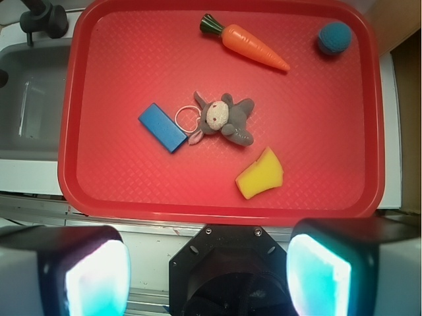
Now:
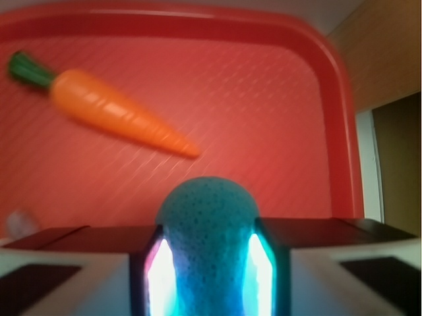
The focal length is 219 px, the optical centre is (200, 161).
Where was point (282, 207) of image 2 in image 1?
[333, 104]
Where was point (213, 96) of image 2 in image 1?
[297, 43]
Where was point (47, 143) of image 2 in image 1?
[214, 61]
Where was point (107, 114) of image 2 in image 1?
[249, 46]
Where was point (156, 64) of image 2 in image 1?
[268, 26]
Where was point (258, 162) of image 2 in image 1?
[320, 79]
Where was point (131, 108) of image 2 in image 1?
[259, 44]
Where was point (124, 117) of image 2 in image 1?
[256, 47]
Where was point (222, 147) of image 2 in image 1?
[301, 69]
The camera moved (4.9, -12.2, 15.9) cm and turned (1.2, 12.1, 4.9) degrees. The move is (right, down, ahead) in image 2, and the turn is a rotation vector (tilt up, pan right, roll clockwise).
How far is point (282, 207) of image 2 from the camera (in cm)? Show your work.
In image 1: (333, 104)
Lens distortion: too large to triangulate
Depth by eye: about 17.0 cm
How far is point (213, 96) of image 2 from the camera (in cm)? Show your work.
In image 1: (297, 43)
Lens distortion: too large to triangulate
Depth by eye: about 16.8 cm
